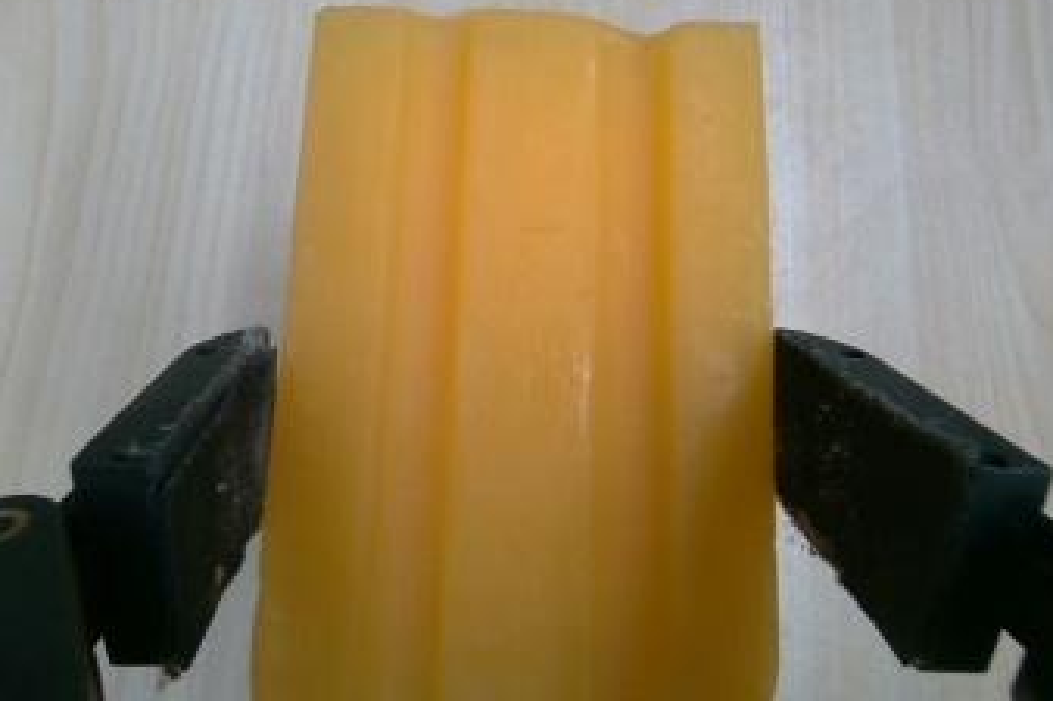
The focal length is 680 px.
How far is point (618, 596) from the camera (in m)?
0.077
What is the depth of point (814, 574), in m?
0.173
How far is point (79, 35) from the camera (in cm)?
20.5
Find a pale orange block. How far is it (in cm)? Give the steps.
Position in the image: (518, 537)
Edges: (285, 355), (767, 355)
Size in pixels = 767 − 285 = 482 px
Actual size ≈ 5.8 cm
Depth = focal length × actual size ÷ size in pixels = 680 × 5.8 ÷ 482 = 8.2 cm
